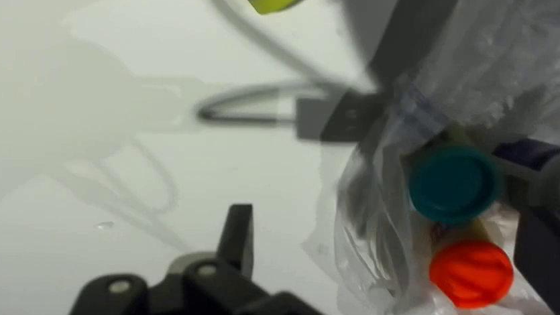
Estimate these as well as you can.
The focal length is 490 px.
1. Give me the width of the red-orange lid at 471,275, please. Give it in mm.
52 mm
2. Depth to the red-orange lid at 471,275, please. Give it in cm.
31.0 cm
